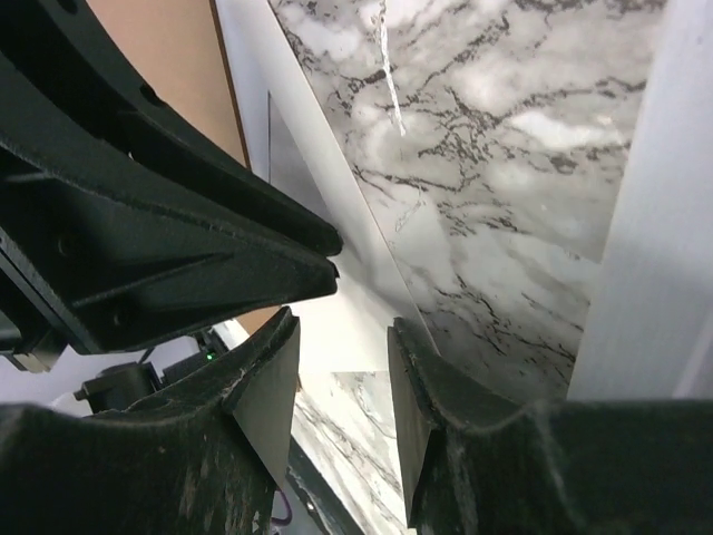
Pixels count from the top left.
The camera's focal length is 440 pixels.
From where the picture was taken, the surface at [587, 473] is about three centimetres away.
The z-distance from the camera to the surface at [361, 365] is nineteen centimetres.
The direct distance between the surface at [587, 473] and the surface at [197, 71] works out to twenty-three centimetres.
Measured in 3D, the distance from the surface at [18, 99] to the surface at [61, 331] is seven centimetres.
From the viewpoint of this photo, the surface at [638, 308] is eight centimetres away.
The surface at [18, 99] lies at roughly ten centimetres from the camera.
